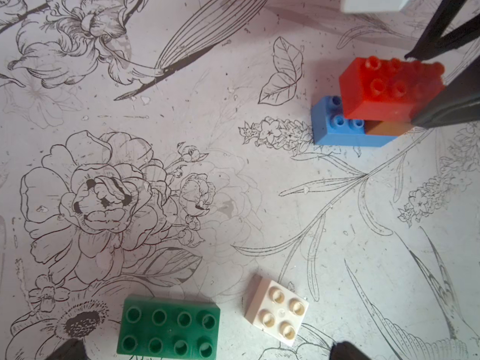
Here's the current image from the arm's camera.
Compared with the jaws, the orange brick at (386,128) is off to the right.
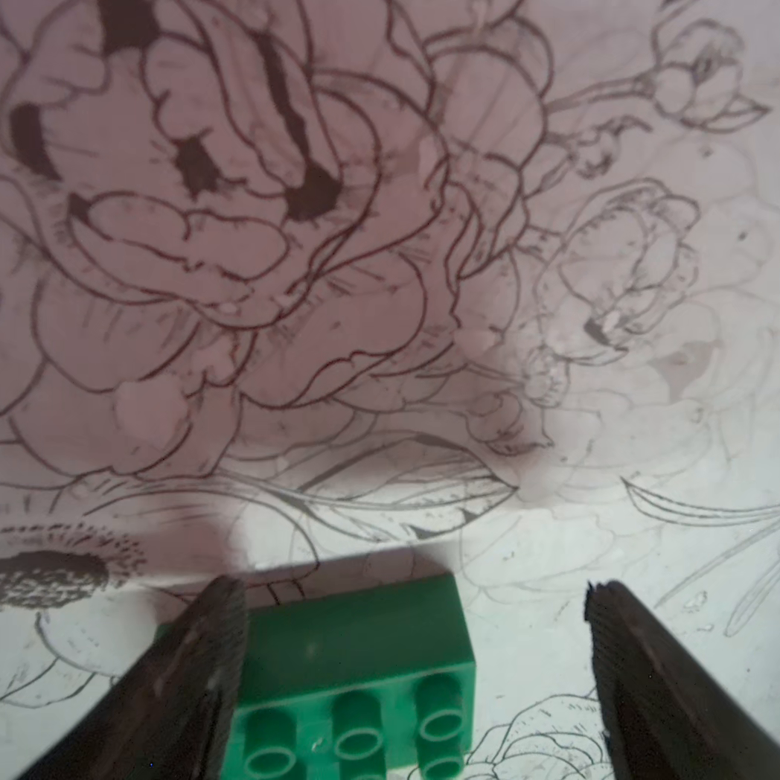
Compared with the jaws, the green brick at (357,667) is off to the left.
